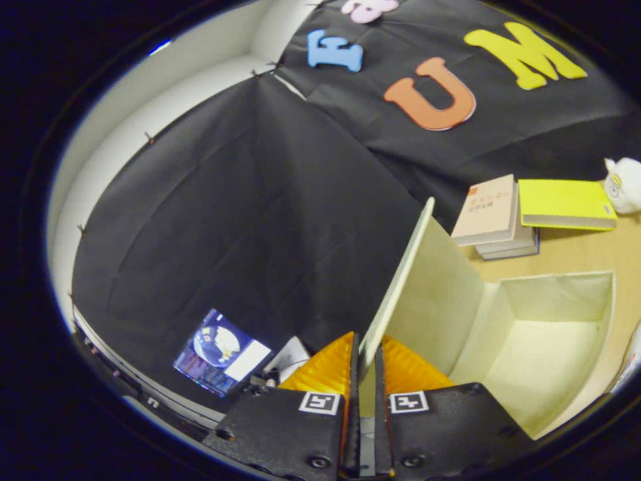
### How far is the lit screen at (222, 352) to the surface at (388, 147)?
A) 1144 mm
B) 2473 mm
A

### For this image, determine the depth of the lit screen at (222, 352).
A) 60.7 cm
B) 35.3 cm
A

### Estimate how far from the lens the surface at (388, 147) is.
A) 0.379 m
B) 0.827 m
B

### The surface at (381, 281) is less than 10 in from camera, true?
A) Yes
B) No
B

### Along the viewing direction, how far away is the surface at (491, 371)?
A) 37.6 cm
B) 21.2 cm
B

